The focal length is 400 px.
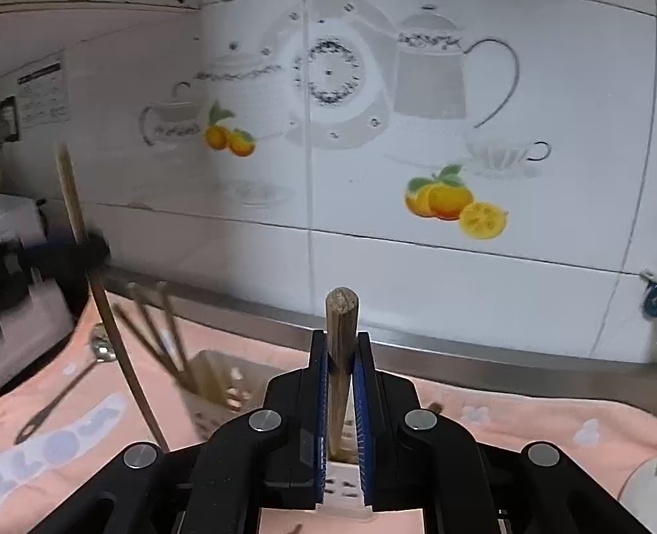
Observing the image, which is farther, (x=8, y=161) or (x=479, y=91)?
(x=8, y=161)

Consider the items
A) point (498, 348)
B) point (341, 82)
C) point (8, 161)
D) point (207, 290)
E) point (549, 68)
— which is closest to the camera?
point (549, 68)

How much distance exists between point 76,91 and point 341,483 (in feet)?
1.971

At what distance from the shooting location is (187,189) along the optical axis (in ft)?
1.514

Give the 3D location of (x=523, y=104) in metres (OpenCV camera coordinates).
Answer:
(0.167, -0.137, 0.293)

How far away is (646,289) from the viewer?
315 millimetres

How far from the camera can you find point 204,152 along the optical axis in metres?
0.428

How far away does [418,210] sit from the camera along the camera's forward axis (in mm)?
373

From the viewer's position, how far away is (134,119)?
0.444 m

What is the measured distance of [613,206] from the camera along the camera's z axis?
0.979ft

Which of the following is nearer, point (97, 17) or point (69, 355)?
point (97, 17)

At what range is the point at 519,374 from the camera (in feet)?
1.261

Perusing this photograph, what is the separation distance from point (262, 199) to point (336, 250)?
0.097 meters

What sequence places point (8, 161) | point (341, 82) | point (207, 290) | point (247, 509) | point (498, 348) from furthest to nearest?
point (8, 161) > point (207, 290) > point (498, 348) > point (341, 82) > point (247, 509)

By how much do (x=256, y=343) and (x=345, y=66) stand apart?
33.3cm

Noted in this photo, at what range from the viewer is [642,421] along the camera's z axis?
330 millimetres

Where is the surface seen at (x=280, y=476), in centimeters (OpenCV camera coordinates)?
(-0.9, 4.1, 7.0)

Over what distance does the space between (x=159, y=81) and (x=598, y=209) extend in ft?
1.608

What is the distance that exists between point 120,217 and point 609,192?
0.610 metres

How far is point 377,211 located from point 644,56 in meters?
0.302

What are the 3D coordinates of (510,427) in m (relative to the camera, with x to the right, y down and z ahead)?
(0.207, 0.188, 0.402)

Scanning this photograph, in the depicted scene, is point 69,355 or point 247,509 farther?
point 69,355

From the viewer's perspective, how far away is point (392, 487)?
0.225 feet
